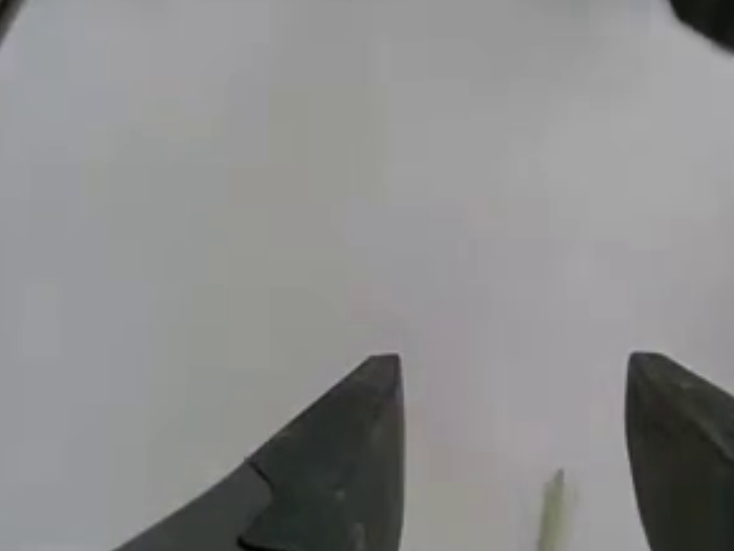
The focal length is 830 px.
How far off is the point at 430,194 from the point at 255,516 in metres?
0.385

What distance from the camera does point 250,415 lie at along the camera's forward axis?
0.363 metres

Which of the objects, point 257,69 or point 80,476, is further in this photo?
point 257,69

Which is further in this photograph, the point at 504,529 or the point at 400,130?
the point at 400,130

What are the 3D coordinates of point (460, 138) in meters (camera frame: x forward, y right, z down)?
(0.467, 0.054, -0.078)

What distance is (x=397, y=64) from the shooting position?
19.30 inches

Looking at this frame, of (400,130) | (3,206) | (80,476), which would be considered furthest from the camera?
(400,130)

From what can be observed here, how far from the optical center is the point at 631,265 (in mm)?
438

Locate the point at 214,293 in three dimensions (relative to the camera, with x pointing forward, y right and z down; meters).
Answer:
(0.392, -0.070, 0.008)

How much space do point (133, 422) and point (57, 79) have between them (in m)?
0.200

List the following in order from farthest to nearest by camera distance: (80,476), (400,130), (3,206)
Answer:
(400,130), (3,206), (80,476)

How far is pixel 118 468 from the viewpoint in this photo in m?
0.343

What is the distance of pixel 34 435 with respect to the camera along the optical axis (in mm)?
345

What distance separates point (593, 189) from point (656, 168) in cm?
4.9

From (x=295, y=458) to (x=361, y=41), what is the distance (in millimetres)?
449

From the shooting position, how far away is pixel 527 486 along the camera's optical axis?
0.363m

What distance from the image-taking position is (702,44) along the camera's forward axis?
0.547 m

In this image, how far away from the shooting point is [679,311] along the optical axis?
16.79 inches

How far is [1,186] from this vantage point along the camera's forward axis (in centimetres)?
40.6

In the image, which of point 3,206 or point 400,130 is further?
point 400,130

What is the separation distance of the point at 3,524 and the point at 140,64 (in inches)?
9.83

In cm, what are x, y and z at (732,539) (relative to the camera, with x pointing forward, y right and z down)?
(7.2, 3.3, 2.4)

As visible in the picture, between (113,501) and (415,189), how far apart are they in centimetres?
21.4
